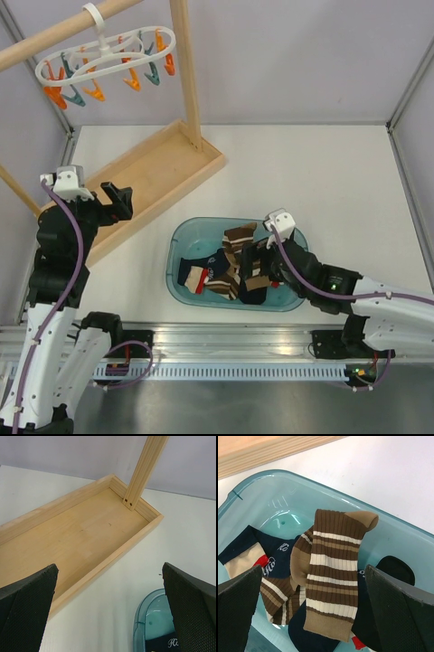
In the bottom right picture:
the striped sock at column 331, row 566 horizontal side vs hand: right
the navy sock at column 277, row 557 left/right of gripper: left
